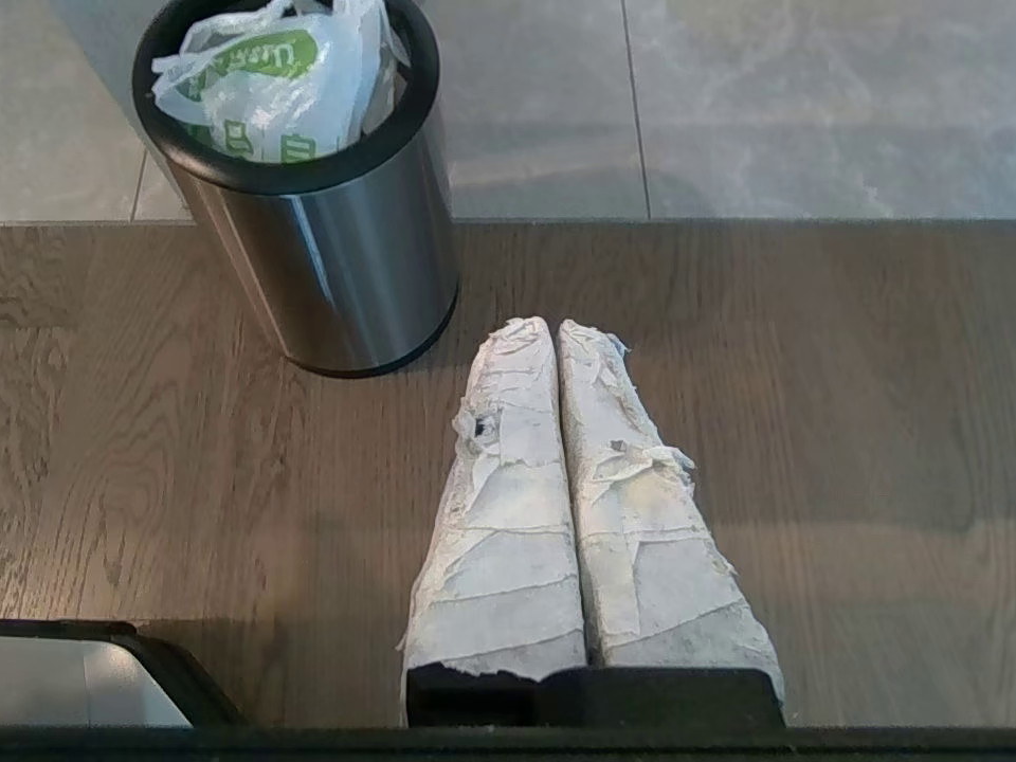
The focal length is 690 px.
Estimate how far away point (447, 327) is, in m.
0.76
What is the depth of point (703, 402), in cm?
73.9
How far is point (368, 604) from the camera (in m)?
0.66
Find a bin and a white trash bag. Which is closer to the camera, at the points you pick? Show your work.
Bin: at (327, 225), depth ≈ 48.1 cm
White trash bag: at (271, 77), depth ≈ 42.2 cm
Comparison: 42.2 < 48.1
Answer: white trash bag
